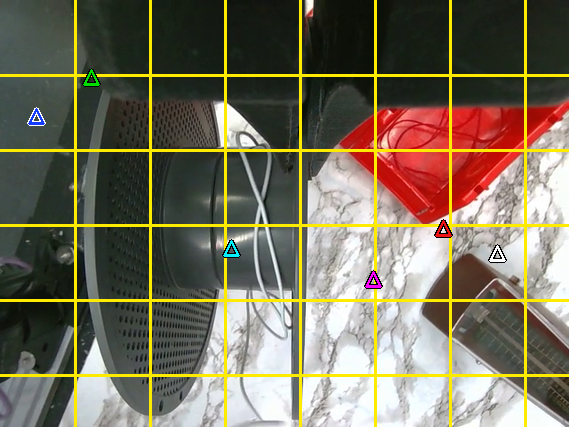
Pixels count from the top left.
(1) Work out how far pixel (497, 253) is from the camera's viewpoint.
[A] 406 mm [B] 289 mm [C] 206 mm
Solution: A
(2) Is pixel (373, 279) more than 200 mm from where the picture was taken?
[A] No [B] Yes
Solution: B
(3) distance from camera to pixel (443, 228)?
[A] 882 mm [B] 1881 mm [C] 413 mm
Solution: C
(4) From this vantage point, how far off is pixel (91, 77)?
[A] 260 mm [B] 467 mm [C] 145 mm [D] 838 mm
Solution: B
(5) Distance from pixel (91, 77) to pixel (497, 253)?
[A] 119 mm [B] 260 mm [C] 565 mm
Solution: C
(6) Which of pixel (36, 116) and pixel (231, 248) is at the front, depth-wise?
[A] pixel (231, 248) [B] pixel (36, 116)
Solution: A
